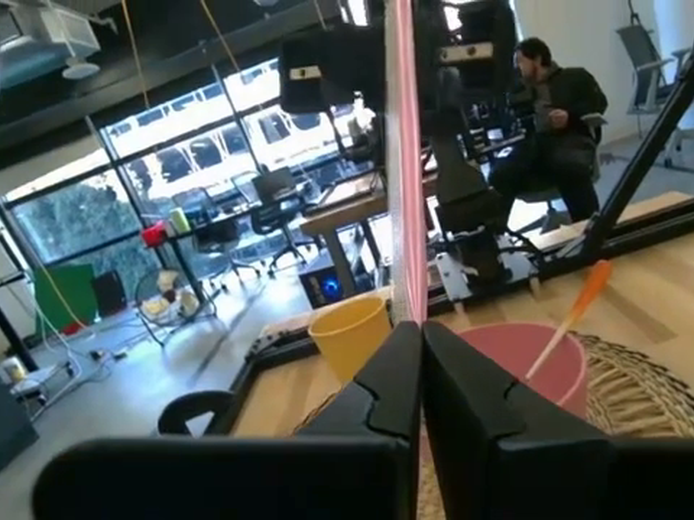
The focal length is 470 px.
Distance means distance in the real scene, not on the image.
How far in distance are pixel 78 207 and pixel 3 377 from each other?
2099mm

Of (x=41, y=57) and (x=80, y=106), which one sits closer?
(x=41, y=57)

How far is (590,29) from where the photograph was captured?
3803 mm

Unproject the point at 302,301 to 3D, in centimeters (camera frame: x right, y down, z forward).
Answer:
(-35.6, 34.0, 389.6)

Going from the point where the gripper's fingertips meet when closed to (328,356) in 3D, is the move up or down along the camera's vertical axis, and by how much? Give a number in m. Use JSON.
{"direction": "down", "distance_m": 0.073}

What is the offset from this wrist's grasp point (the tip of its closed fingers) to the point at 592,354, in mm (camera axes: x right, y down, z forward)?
(220, 72, 328)

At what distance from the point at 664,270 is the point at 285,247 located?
4.171 metres

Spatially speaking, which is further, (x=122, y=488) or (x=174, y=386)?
(x=174, y=386)

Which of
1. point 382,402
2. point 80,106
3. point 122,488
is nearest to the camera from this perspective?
point 122,488

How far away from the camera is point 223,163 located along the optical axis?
181.04 inches

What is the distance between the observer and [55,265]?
4949mm

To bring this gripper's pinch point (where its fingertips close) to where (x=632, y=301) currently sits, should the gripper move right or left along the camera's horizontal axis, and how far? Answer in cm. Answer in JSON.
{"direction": "right", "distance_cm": 30.4}

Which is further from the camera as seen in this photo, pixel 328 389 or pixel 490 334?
pixel 328 389

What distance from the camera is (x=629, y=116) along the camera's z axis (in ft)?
12.725

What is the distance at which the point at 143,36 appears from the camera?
14.474 feet

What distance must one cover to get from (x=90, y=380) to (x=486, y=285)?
4.214 metres

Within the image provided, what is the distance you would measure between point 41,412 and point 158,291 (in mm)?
1339

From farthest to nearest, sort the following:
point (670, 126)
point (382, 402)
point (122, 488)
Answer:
point (670, 126), point (382, 402), point (122, 488)

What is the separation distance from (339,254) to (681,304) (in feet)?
5.282

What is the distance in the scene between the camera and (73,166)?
4768 millimetres

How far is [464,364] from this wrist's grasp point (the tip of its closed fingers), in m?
0.029

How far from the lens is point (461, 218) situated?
62.9cm

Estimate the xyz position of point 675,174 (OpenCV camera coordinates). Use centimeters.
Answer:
(244.1, -64.0, 329.2)

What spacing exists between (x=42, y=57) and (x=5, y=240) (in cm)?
168.7

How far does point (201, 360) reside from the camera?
3455mm

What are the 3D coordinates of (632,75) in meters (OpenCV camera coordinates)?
(2.398, -1.550, 3.757)

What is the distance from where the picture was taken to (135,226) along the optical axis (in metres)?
4.793
